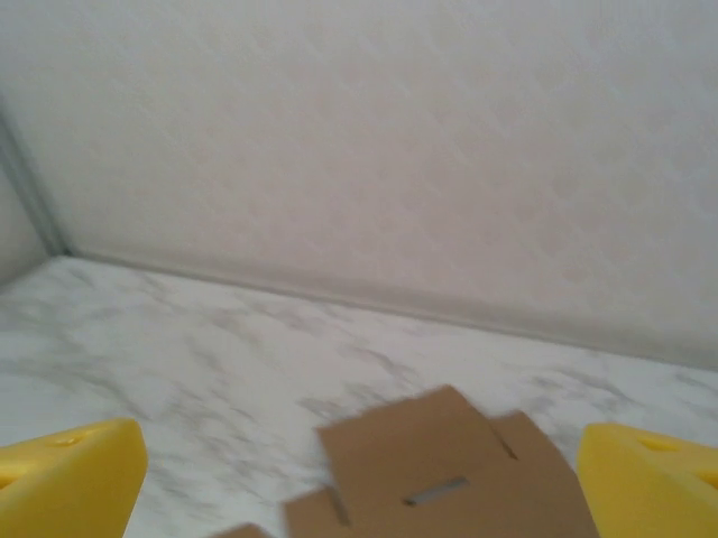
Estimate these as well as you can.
(1) the camera and pixel (507, 452) more than 80 cm apart? Reply YES or NO.
Solution: NO.
(2) Give the depth of pixel (398, 279) relative to the camera. Measure in cm. Digits only.
Solution: 58.9
(3) Could you tell me how far apart pixel (433, 323) and pixel (507, 452) really are (cm)? Digits only.
Solution: 19.4
(4) Which one is more distant from the lens: pixel (433, 323) or pixel (318, 481)?
Solution: pixel (433, 323)
(5) For this image, is pixel (303, 93) less than 100 cm away from the camera? Reply YES or NO.
Solution: YES.
(6) Tell me which of pixel (173, 76) and pixel (468, 47) is more distant from the lens.
Solution: pixel (173, 76)
